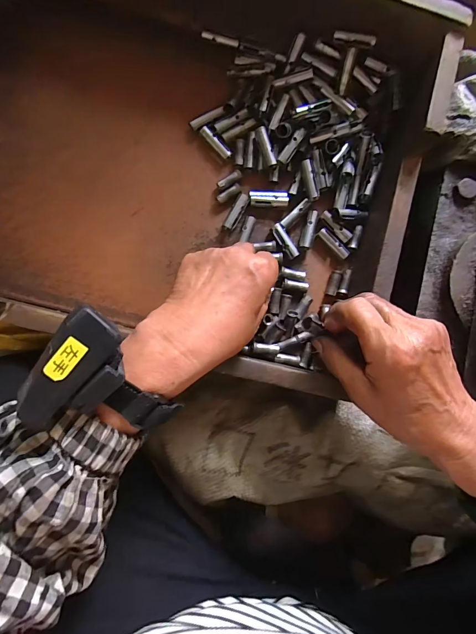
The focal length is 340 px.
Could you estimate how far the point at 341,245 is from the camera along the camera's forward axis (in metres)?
0.339

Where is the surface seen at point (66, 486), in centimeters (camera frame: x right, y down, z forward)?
(-10.3, 10.2, 20.7)

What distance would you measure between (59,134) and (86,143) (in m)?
0.028

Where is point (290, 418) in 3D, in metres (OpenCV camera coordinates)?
(0.051, 0.099, 0.336)

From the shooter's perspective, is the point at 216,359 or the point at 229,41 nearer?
the point at 216,359

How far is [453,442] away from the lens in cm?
22.6

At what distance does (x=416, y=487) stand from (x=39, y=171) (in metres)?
0.480

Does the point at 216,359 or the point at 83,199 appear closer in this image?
the point at 216,359

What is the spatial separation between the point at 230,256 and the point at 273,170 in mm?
130

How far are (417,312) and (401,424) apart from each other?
12.8cm

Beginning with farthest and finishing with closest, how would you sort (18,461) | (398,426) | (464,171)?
(464,171)
(398,426)
(18,461)

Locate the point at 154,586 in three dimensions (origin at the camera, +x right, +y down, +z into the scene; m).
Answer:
(-0.073, 0.233, 0.298)

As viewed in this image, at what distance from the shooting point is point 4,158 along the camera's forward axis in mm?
331

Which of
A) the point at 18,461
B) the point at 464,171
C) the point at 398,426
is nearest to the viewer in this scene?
the point at 18,461

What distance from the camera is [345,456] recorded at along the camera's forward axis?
326mm

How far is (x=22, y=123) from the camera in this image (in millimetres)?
335

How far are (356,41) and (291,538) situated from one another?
66.4cm

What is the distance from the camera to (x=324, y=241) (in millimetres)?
346

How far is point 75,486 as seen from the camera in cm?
21.0

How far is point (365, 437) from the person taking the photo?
12.80 inches

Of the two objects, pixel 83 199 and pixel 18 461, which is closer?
pixel 18 461

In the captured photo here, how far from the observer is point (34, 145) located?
335mm

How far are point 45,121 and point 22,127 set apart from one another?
0.023 meters
